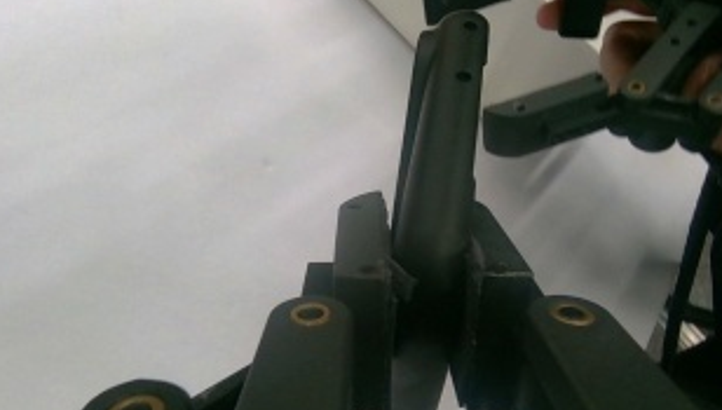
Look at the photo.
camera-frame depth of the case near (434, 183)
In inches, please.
~3.7 in
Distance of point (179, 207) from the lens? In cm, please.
~24.7 cm
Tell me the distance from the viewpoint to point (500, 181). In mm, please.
~349 mm
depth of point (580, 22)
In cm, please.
~23.0 cm
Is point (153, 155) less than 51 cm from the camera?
yes
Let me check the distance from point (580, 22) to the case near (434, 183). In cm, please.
~17.8 cm
